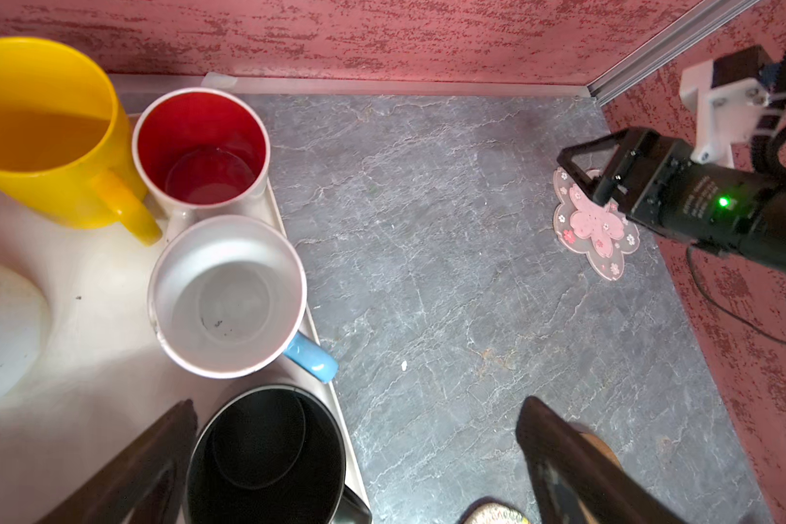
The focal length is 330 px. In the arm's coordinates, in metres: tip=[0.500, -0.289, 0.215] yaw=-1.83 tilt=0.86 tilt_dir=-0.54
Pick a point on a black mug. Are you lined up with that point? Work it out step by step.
Black mug: at (268, 464)
Where the gripper would land if lowered straight down: (297, 390)
Error right in the picture ≈ -0.003 m
Error up in the picture ≈ -0.054 m
Picture right, in the arm's axes = (cos(yaw), sin(yaw)) = (cos(-1.83), sin(-1.83)) = (-0.256, -0.967)
Picture up, in the arm's axes = (-sin(yaw), cos(yaw)) = (0.967, -0.256)
Move = error right × picture right + error up × picture up = -0.003 × (-0.256, -0.967) + (-0.054) × (0.967, -0.256) = (-0.051, 0.017) m
Target = tip + move = (0.500, -0.289) + (-0.051, 0.017) = (0.449, -0.272) m
Distance to move = √((-0.051)² + 0.017²) = 0.054 m
Lined up (within 0.02 m)? 0.054 ≥ 0.02, so no
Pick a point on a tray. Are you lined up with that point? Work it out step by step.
Tray: at (103, 381)
Where the gripper would land if lowered straight down: (297, 390)
Error right in the picture ≈ -0.122 m
Error up in the picture ≈ 0.002 m
Picture right, in the arm's axes = (cos(yaw), sin(yaw)) = (cos(-1.83), sin(-1.83)) = (-0.256, -0.967)
Picture up, in the arm's axes = (-sin(yaw), cos(yaw)) = (0.967, -0.256)
Move = error right × picture right + error up × picture up = -0.122 × (-0.256, -0.967) + 0.002 × (0.967, -0.256) = (0.033, 0.117) m
Target = tip + move = (0.500, -0.289) + (0.033, 0.117) = (0.533, -0.172) m
Distance to move = √(0.033² + 0.117²) = 0.122 m
Lined up (within 0.02 m)? 0.122 ≥ 0.02, so no
